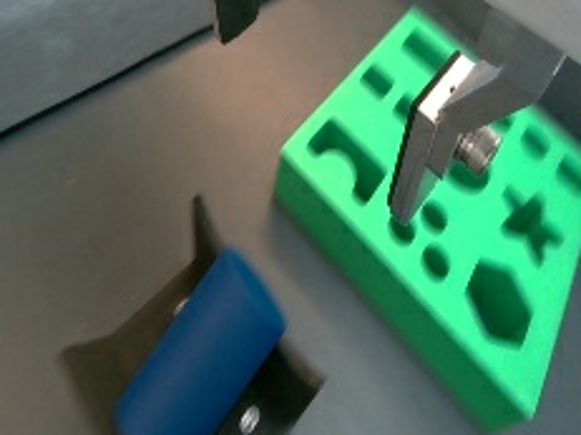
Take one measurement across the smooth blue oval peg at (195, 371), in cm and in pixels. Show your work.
Physical size ≈ 5.3 cm
Edges: (156, 344), (235, 399)
Size in pixels = √((235 - 156)² + (399 - 344)²) = 96 px
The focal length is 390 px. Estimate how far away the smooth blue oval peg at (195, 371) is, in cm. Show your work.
Depth = focal length · physical size / size in pixels = 390 · 5.3 / 96 = 21.5 cm
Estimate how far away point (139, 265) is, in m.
0.307
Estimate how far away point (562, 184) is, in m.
0.366
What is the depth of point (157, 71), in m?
0.397
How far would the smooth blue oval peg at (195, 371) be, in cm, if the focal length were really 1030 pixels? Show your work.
Depth = focal length · physical size / size in pixels = 1030 · 5.3 / 96 = 56.9 cm
